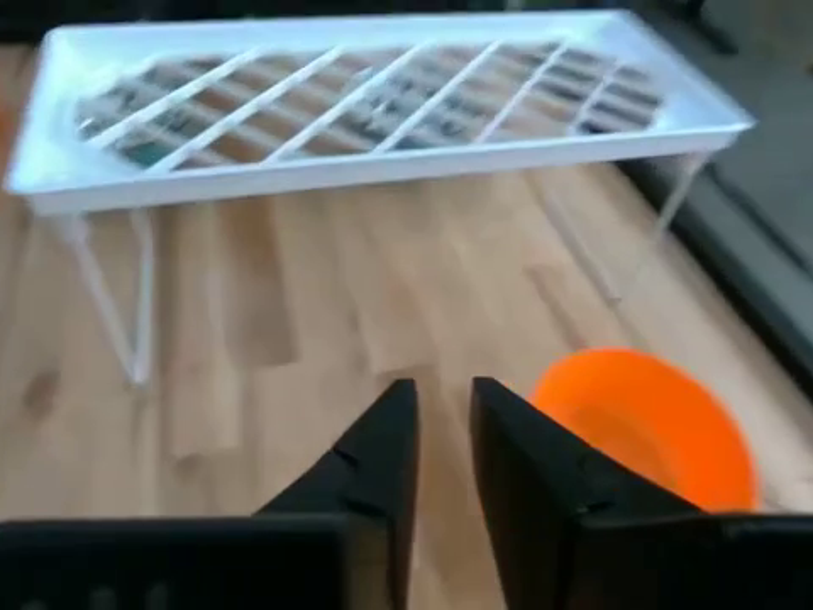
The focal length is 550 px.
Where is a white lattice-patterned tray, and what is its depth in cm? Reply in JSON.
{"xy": [170, 136], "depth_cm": 26.0}
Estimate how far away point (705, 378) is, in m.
0.370
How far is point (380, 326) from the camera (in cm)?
37.6
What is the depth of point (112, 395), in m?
0.326
